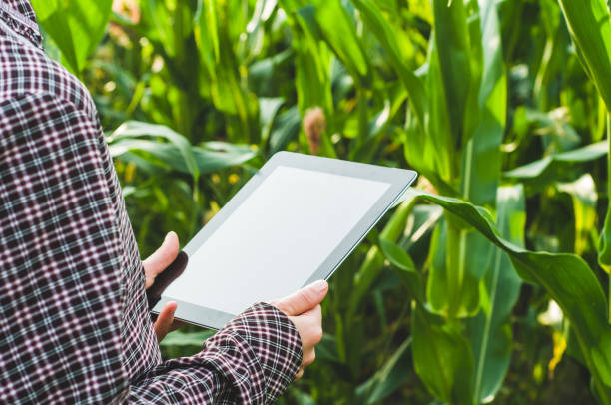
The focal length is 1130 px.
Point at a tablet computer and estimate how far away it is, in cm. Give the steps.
Position in the image: (281, 233)
Edges: (153, 311), (408, 170)
Size in the image = sqrt((408 - 153)^2 + (311 - 170)^2) = 291 px
Real size: about 30.0 cm
Distance = focal length * real size / size in the image = 1130 * 30.0 / 291 = 116.5 cm
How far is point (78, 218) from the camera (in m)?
0.865
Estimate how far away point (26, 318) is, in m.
0.862
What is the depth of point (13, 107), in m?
0.838
